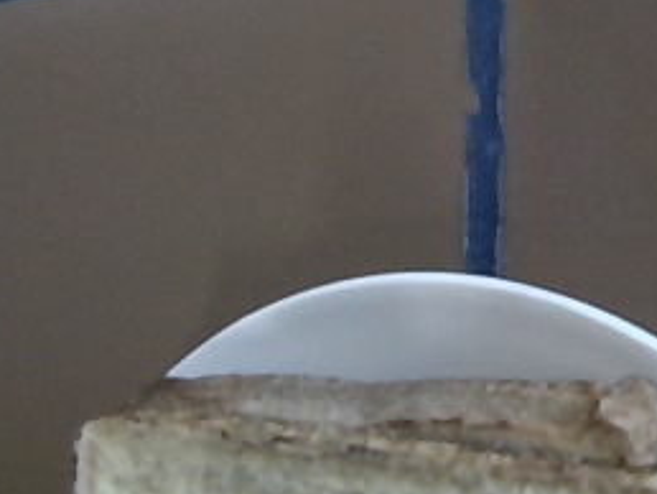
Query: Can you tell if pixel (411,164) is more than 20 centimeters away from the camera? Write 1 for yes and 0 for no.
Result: 1
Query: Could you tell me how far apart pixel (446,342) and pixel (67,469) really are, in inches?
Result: 5.6 inches
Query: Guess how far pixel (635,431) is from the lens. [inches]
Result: 7.0 inches
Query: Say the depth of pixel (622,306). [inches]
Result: 9.1 inches
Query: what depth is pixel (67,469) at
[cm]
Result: 32.3 centimeters
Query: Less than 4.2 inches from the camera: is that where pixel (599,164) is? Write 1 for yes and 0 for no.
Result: 0
